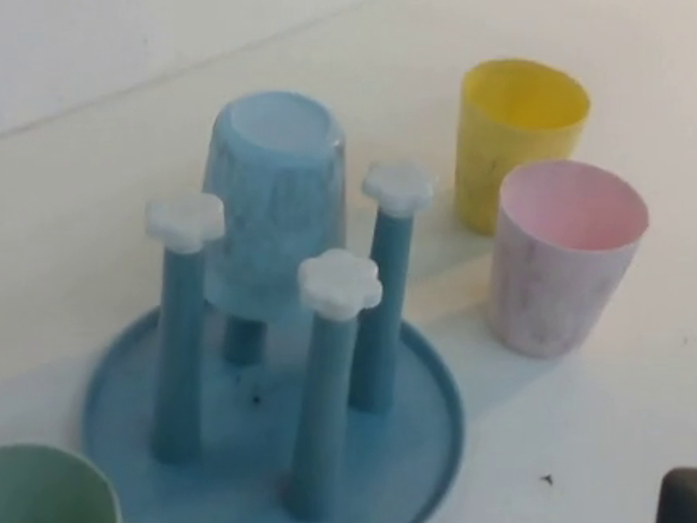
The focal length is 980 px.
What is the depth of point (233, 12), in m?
0.749
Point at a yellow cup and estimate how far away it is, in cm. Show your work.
Pixel: (523, 109)
Endpoints: (457, 143), (570, 152)
Span in pixels = √((570 − 457)² + (152 − 143)²) = 113 px
Physical span ≈ 7.1 cm
Depth = focal length × physical span ÷ span in pixels = 980 × 7.1 ÷ 113 = 61.6 cm
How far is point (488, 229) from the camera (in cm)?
62.8
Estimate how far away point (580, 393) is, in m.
0.535
